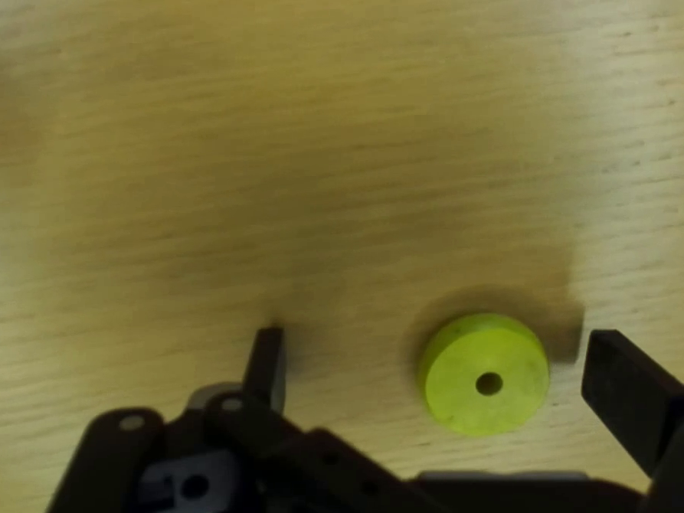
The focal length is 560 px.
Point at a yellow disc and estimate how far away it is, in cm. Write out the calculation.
Location: (483, 376)
Endpoints: (418, 374), (548, 374)
Size in pixels = 548 - 418 = 130 px
True size ≈ 3.7 cm
Distance from the camera = focal length * true size / size in pixels = 560 * 3.7 / 130 = 15.9 cm
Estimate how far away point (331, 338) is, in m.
0.163
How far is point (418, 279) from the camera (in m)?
0.158
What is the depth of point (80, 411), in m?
0.167
